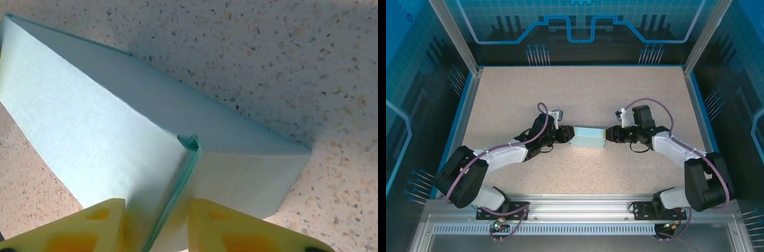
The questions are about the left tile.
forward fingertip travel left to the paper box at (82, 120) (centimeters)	3
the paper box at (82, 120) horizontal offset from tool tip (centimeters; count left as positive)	3
